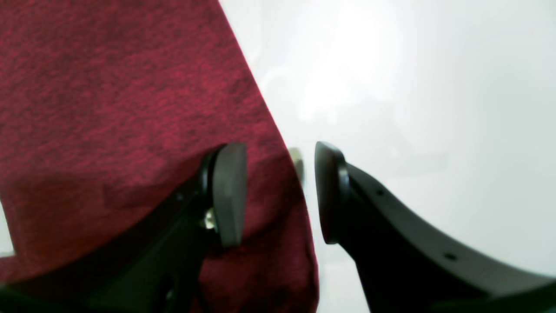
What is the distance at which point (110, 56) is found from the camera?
0.361 ft

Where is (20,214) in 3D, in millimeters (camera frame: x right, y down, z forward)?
(-126, 28, 113)

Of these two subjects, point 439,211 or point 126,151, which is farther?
point 439,211

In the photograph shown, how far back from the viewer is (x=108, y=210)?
0.355ft

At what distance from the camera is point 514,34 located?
5.86 inches

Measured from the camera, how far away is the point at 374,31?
5.15 inches

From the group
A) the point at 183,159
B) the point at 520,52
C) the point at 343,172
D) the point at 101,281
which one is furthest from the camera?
the point at 520,52

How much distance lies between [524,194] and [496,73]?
0.099 meters

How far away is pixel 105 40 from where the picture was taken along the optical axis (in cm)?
10.8

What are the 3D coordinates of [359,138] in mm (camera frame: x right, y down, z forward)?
(48, -11, 142)

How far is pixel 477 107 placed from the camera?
0.507 ft

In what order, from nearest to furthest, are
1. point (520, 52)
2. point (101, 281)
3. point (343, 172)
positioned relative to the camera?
point (101, 281) < point (343, 172) < point (520, 52)

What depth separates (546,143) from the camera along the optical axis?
0.570 ft

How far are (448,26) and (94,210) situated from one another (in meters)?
0.213

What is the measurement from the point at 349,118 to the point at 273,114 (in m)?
0.045

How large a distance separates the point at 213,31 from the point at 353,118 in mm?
88

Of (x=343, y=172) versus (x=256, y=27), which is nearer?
(x=343, y=172)

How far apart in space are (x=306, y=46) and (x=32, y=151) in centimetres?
14.3

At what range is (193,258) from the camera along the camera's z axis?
0.078 m

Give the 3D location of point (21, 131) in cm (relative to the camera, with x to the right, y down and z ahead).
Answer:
(-11.9, -1.2, 10.8)

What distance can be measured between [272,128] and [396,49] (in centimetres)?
8.6

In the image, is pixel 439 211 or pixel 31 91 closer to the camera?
pixel 31 91

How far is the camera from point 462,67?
0.146 meters
